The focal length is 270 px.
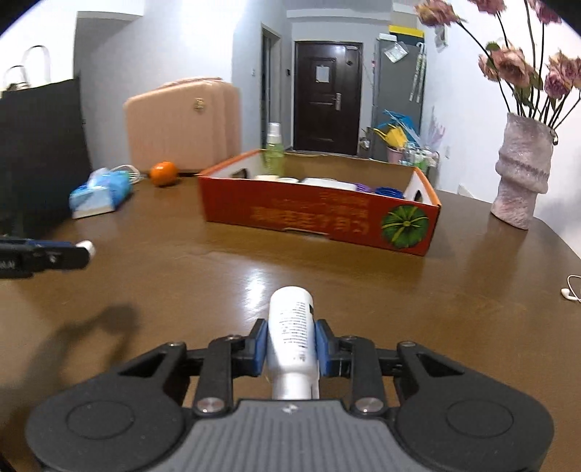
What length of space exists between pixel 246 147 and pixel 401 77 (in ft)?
6.622

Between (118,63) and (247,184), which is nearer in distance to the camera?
(247,184)

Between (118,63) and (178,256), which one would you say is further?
(118,63)

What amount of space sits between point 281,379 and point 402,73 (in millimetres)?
3180

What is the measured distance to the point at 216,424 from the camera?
49 mm

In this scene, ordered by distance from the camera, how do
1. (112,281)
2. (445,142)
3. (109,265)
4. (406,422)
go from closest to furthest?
(406,422) → (112,281) → (109,265) → (445,142)

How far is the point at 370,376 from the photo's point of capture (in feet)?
0.227

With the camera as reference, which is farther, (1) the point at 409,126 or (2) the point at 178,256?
(1) the point at 409,126

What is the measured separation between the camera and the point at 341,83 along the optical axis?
12.541 ft

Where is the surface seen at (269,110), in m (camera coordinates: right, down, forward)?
(-0.336, -2.236, 3.540)

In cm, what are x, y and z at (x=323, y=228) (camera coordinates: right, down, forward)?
(4.1, -4.4, 34.4)

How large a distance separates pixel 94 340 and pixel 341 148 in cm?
489.2

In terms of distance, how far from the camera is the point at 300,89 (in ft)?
13.268

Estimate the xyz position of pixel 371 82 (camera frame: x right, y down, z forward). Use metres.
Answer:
(1.332, -3.021, 3.658)

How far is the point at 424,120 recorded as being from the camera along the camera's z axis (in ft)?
7.274

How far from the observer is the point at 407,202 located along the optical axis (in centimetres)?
29.0

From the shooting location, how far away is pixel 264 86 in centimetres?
323.1

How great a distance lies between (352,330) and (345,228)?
15.3cm

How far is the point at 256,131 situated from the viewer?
325.2 centimetres

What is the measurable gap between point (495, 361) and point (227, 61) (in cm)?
307.7

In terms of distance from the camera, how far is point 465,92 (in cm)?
113.3

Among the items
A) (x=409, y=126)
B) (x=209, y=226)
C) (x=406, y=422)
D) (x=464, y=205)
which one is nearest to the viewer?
(x=406, y=422)

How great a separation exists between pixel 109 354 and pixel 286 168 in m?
0.471
